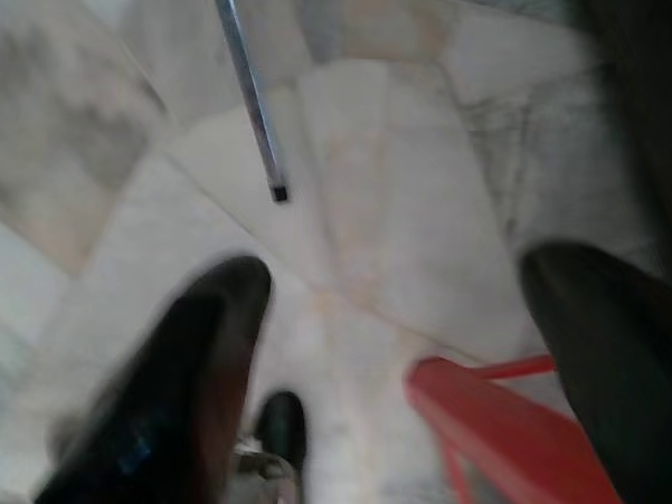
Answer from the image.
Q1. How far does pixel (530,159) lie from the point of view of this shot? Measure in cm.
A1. Approx. 72.6 cm

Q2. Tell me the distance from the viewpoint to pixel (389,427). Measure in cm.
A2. Approx. 63.8 cm

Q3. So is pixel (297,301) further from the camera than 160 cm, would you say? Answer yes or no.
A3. No

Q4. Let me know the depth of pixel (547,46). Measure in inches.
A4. Approx. 31.2 in

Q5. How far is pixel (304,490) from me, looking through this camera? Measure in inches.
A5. Approx. 24.7 in

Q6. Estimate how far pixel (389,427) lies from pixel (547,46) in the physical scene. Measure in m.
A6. Approx. 0.691 m

